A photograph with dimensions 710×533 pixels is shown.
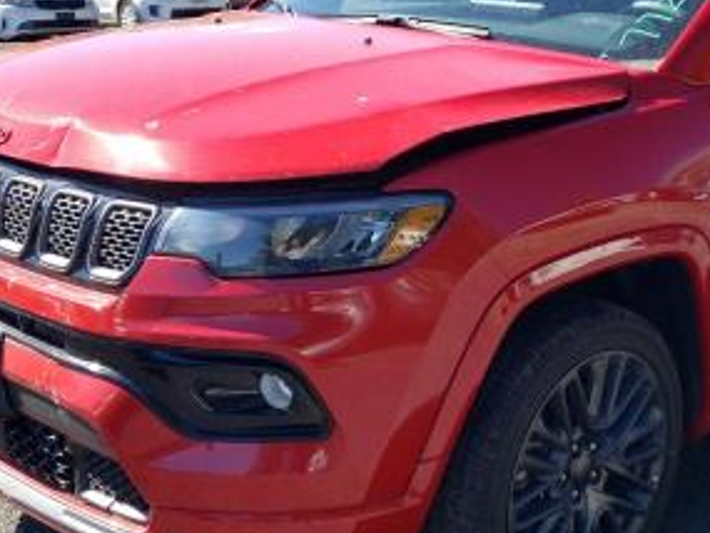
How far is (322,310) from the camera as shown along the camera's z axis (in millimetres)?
2573

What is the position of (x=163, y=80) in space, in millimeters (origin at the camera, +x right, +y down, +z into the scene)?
(-430, -420, 3052)

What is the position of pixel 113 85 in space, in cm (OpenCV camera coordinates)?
(-54, -41, 306)

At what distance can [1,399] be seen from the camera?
2.93 m

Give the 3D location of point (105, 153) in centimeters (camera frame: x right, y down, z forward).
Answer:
(-50, -23, 276)

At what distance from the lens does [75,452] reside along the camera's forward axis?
2.88 metres

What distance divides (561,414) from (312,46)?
1.11 m

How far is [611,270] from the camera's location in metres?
3.01

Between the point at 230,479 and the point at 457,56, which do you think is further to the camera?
the point at 457,56

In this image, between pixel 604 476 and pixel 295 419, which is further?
pixel 604 476

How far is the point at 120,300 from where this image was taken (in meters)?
2.65

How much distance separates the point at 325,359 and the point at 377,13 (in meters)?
1.51

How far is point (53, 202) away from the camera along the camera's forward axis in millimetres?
2851

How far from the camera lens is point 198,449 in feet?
8.69

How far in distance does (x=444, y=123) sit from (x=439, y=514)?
86cm

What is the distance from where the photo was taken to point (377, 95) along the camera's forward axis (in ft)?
9.40

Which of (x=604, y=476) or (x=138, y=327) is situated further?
(x=604, y=476)

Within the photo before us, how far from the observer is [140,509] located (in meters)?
2.80

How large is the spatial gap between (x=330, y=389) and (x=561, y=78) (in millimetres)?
941

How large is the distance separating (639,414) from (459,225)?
32.8 inches

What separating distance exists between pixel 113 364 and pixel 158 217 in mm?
307
